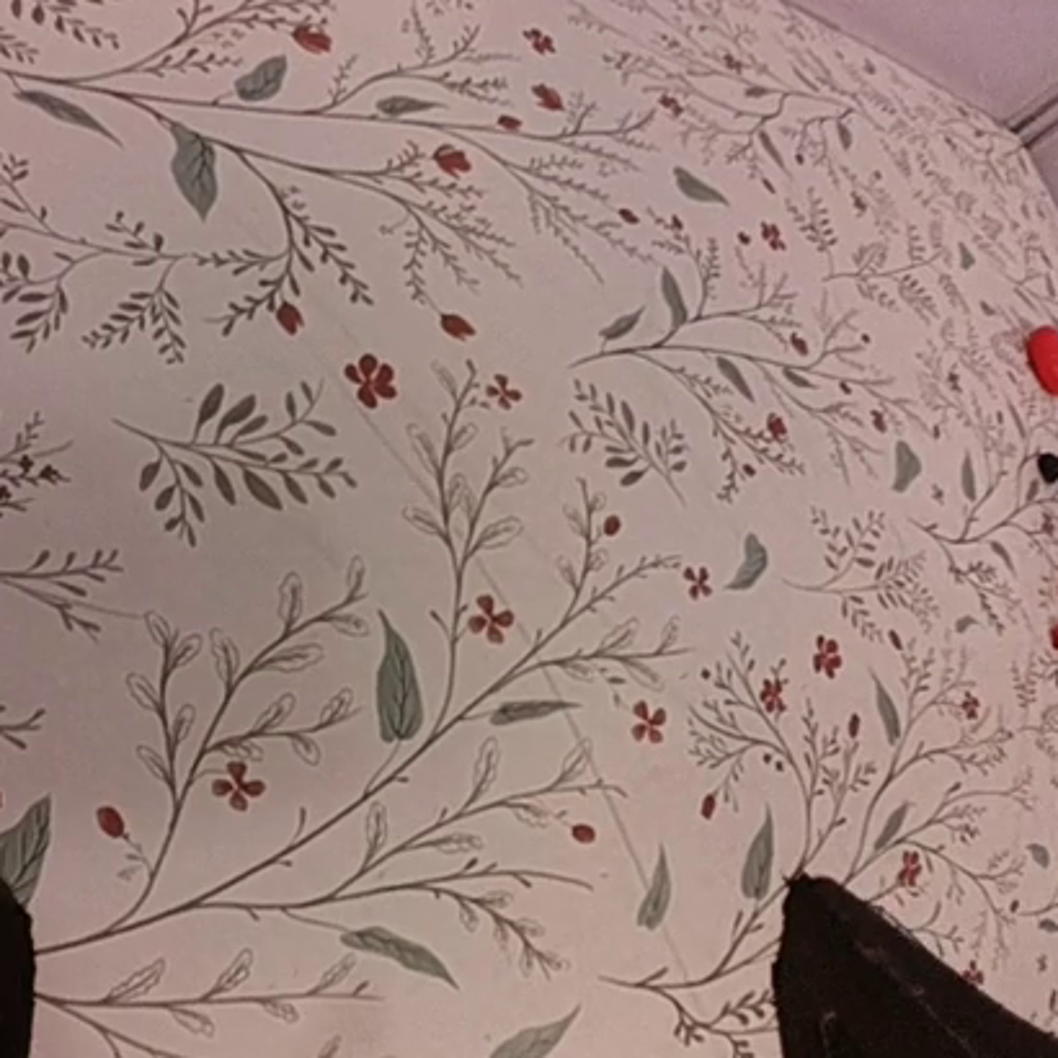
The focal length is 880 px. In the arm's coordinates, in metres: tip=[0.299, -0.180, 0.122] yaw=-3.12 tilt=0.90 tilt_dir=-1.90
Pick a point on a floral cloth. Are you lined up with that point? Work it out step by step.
Floral cloth: pixel (321, 434)
Where the gripper would land if lowered straight down: (207, 878)
Offset right in the picture ~ 0.026 m
Offset up in the picture ~ 0.121 m
Picture right, in the arm's axes = (cos(yaw), sin(yaw)) = (cos(-3.12), sin(-3.12)) = (-1.000, -0.022)
Picture up, in the arm's axes = (-sin(yaw), cos(yaw)) = (0.022, -1.000)
Move = offset right * picture right + offset up * picture up = 0.026 * (-1.000, -0.022) + 0.121 * (0.022, -1.000) = (-0.023, -0.122) m
Goal = tip + move = (0.299, -0.180) + (-0.023, -0.122) = (0.276, -0.302) m
Length of the move = sqrt((-0.023)**2 + (-0.122)**2) = 0.124 m
Lined up (within 0.02 m)? 0.124 >= 0.02, so no
